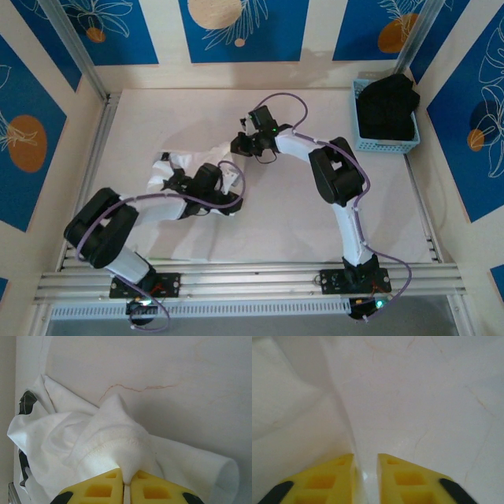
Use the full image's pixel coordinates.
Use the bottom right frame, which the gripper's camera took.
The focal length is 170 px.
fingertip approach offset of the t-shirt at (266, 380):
3cm.
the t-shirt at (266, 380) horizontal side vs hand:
Left.
